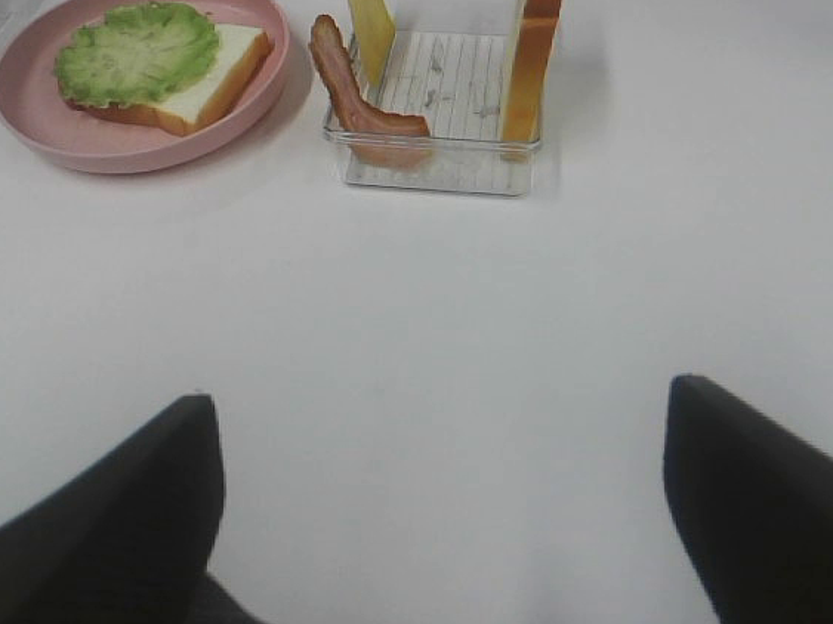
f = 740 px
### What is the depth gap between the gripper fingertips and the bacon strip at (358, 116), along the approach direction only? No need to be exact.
About 0.36 m.

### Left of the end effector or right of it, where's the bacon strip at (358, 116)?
Left.

